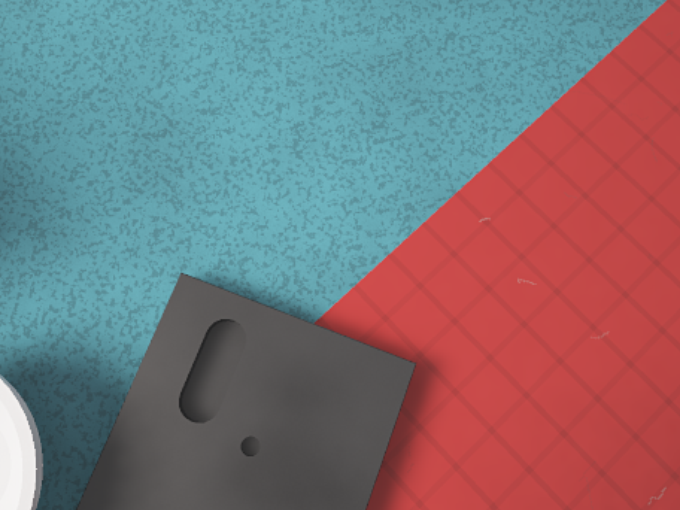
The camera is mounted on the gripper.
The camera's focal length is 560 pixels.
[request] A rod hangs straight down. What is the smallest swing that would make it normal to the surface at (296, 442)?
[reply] 0 degrees
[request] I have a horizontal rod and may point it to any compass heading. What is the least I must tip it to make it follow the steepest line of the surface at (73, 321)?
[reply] 0 degrees
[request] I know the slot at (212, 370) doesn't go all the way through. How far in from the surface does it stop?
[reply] 0.007 meters
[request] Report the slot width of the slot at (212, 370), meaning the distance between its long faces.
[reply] 0.018 meters
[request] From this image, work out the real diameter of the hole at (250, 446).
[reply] 0.008 meters
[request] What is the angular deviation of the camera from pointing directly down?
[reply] 14 degrees
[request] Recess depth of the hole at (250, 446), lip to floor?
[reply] 0.003 meters
